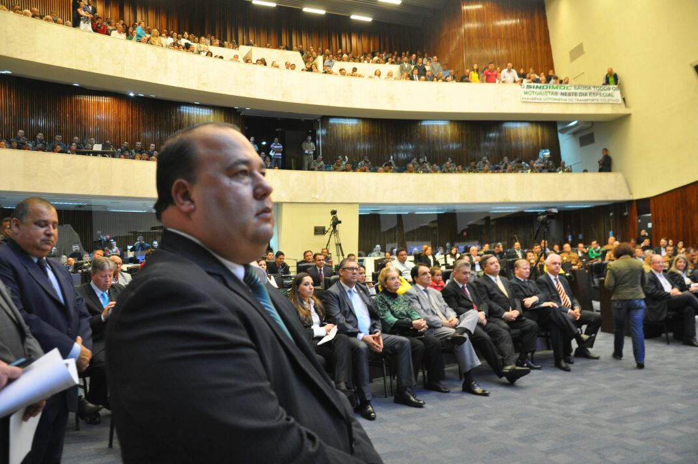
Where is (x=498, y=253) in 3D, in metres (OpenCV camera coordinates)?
(3.81, 0.54, 13.72)

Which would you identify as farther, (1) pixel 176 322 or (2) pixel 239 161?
(2) pixel 239 161

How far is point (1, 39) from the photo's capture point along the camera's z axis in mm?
11438

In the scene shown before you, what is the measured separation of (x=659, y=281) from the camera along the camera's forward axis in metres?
7.47

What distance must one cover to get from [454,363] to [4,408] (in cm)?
555

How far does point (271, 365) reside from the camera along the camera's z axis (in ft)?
3.10

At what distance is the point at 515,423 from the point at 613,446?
77 centimetres

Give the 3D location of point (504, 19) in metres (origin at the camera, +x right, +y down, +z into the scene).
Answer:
(5.80, -7.92, 20.11)

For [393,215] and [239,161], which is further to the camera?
[393,215]

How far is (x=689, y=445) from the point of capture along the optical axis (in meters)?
3.54

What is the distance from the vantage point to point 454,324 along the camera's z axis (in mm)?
5859

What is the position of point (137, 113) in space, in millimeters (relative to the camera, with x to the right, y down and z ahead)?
(-6338, -3564, 16141)

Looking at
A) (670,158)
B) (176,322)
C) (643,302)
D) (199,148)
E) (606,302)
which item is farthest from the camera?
(670,158)

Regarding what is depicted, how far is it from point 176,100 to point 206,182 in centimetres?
1664

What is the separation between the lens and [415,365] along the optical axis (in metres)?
5.32

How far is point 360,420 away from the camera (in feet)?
15.0

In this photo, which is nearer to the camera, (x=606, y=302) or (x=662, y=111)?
(x=606, y=302)

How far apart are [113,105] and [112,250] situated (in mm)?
4823

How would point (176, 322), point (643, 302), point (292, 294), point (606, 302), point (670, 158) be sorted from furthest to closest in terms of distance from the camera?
1. point (670, 158)
2. point (606, 302)
3. point (643, 302)
4. point (292, 294)
5. point (176, 322)

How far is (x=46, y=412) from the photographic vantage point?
236 cm

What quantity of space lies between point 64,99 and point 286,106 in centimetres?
609

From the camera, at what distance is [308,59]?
17.9m

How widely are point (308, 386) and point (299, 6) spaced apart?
2025 cm
